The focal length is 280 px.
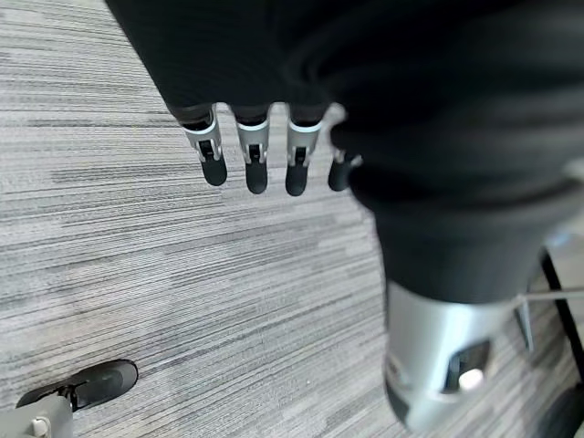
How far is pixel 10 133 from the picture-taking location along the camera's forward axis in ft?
1.70

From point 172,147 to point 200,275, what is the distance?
0.979ft

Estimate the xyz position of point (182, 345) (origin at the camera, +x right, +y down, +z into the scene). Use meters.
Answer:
(-0.235, 0.224, 0.585)

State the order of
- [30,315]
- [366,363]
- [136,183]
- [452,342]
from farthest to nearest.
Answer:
[366,363] → [136,183] → [30,315] → [452,342]

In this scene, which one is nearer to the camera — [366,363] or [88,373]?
[88,373]

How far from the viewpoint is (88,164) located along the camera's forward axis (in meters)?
0.57

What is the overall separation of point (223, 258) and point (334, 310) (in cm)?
32.8

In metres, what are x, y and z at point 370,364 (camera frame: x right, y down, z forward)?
(0.200, 0.356, 0.790)

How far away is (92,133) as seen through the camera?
583mm

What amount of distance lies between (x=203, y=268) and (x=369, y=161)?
620mm

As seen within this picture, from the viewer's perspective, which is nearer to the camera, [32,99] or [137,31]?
[137,31]

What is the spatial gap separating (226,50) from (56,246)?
62.4cm

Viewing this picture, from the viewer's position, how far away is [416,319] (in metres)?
0.06

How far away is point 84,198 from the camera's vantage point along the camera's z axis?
55.5 centimetres

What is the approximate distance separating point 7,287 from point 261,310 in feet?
1.50

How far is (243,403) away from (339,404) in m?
0.25

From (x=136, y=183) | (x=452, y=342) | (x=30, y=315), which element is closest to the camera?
(x=452, y=342)

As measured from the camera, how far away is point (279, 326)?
0.69 metres

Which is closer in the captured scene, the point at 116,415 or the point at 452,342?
the point at 452,342

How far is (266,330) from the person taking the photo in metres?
0.67

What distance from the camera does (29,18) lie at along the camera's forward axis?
563mm

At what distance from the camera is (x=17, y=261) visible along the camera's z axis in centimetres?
49.0

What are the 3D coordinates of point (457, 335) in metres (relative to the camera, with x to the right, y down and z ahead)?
(0.031, 0.020, 0.056)
